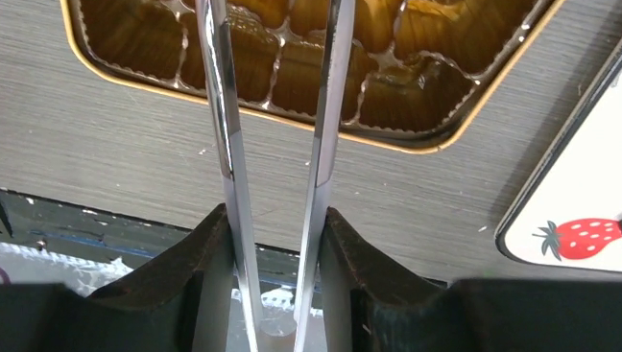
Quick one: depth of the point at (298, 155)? 30.3 cm
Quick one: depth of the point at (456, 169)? 30.0 cm
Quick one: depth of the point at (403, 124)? 20.7 cm
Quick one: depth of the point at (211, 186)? 34.0 cm
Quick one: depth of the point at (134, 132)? 29.7 cm
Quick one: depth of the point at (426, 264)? 40.5 cm
